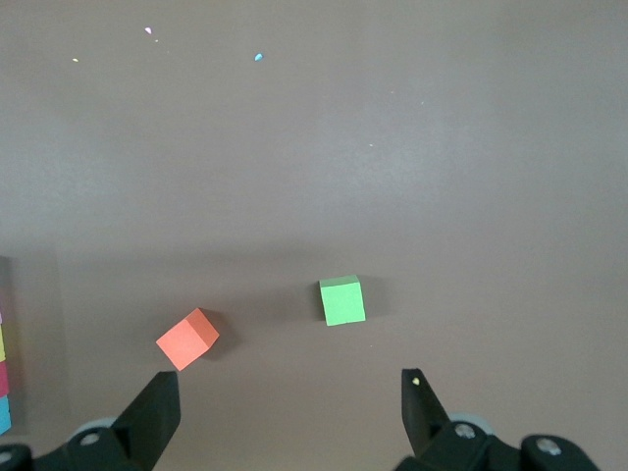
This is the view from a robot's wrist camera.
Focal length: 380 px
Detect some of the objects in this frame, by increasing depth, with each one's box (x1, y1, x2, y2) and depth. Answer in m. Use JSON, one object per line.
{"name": "green cube", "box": [320, 275, 366, 326], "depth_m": 0.565}
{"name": "orange cube", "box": [156, 308, 219, 371], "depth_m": 0.574}

